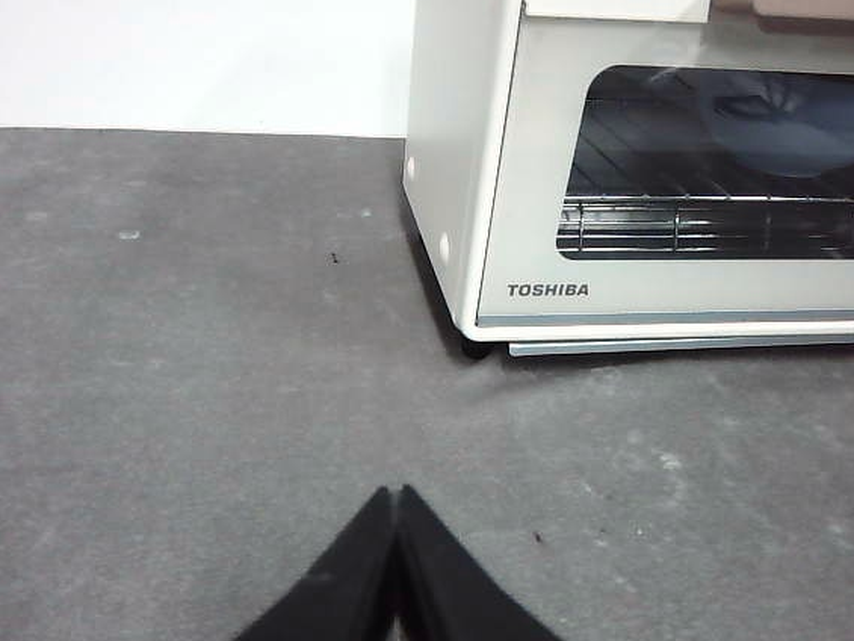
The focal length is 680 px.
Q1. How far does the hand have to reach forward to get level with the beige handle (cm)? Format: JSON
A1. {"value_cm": 16.5}

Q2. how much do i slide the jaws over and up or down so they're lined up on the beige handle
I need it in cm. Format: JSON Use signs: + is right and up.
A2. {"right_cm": 13.5, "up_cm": 9.7}

